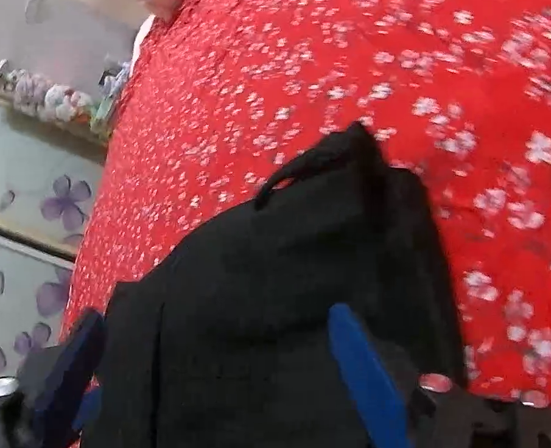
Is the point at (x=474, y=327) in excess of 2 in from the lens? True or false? True
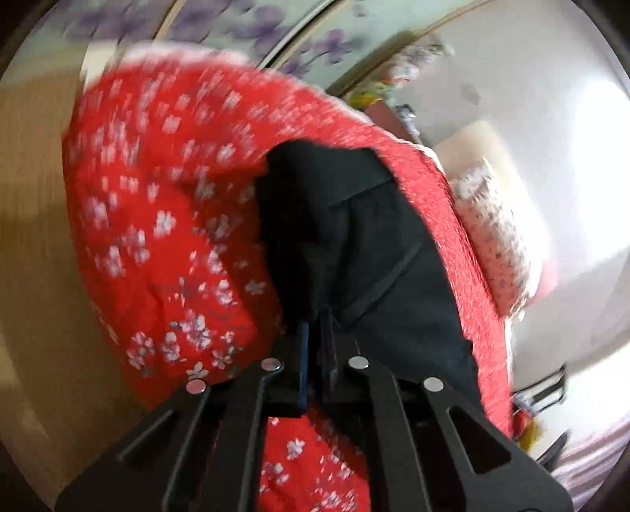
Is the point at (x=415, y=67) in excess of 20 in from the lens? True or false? True
